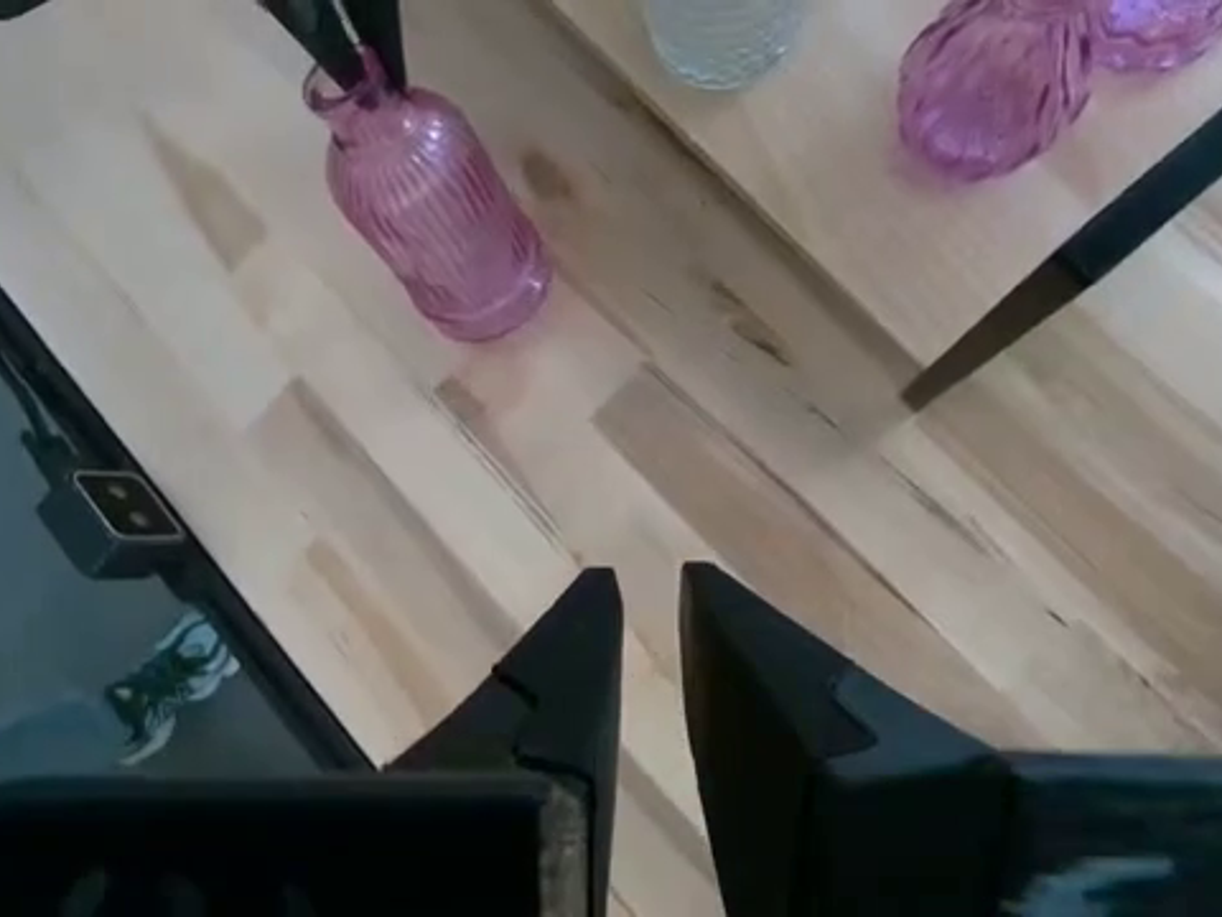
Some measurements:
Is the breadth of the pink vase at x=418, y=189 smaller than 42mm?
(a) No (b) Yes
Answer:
(a) No
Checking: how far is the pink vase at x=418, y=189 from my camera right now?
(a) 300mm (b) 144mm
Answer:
(a) 300mm
